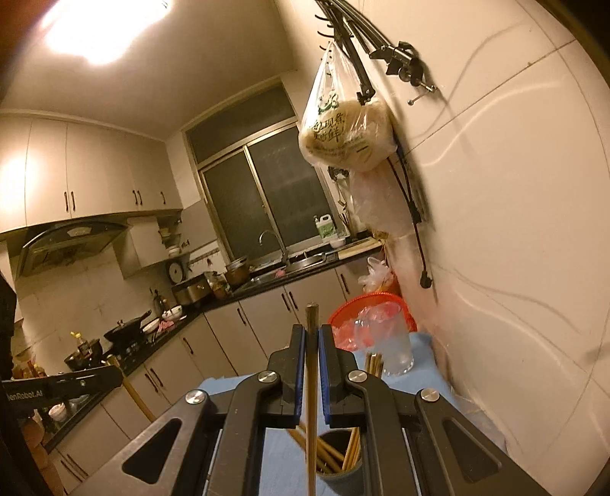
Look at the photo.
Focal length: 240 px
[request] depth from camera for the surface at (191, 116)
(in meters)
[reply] 1.816 m.
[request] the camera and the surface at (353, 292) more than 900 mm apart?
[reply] Yes.
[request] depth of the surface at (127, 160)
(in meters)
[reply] 1.385 m.
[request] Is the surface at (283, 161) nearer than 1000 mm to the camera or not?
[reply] No.
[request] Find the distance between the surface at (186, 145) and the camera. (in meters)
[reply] 1.958 m.
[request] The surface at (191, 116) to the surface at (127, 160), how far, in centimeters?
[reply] 84.5 cm.
